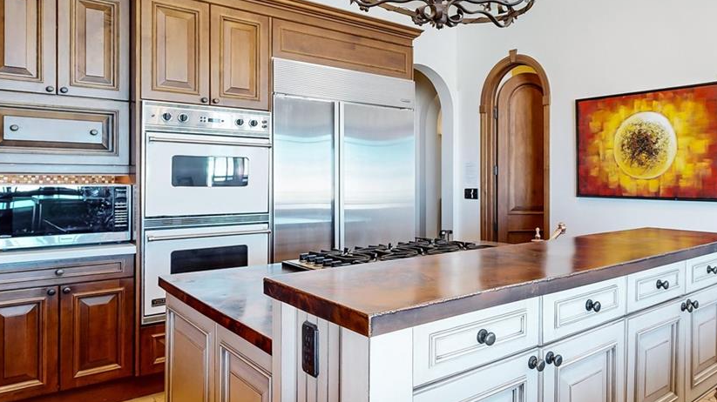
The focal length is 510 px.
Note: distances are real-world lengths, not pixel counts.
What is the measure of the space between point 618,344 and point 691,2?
2963mm

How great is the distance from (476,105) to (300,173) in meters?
2.12

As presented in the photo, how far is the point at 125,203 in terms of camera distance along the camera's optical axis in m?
3.28

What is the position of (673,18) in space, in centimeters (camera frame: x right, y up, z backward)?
(231, 134, -329)

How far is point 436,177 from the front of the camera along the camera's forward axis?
20.0ft

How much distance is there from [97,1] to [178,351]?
7.65 feet

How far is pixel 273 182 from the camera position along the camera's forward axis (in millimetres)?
3694

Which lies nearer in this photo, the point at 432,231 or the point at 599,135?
the point at 599,135

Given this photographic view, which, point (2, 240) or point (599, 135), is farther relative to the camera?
point (599, 135)

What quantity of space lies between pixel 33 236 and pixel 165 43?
129 cm

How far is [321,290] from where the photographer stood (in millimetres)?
1192

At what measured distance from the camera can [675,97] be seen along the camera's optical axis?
3.29 m

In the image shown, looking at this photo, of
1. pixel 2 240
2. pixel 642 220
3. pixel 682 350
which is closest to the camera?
pixel 682 350

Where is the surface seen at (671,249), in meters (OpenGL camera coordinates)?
(1.11, -0.17, -1.62)

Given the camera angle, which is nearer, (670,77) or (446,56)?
(670,77)

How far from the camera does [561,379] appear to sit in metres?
1.33

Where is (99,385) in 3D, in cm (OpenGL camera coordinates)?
(-139, -103, -332)

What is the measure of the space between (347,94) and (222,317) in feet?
8.77

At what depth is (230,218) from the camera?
3.53 meters

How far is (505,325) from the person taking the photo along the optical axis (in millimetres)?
1203

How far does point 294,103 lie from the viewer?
12.3 ft

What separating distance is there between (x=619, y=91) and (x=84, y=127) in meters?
3.65

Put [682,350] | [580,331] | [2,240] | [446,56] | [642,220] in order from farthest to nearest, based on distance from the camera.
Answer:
[446,56] > [642,220] > [2,240] > [682,350] > [580,331]
